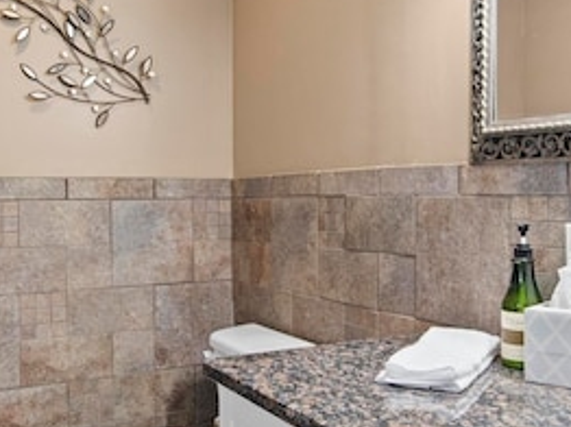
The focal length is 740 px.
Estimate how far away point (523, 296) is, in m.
1.476
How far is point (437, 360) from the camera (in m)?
1.402
